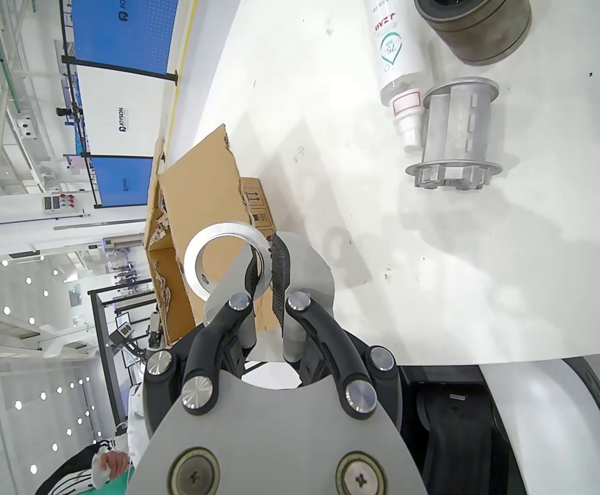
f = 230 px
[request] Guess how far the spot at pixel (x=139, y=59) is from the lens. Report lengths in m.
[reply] approx. 2.330 m
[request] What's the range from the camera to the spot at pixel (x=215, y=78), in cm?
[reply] approx. 48.4 cm
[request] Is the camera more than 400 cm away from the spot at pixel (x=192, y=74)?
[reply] no
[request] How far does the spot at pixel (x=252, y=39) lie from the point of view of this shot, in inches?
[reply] approx. 14.1 in
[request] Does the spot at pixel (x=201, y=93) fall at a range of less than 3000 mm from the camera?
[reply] yes
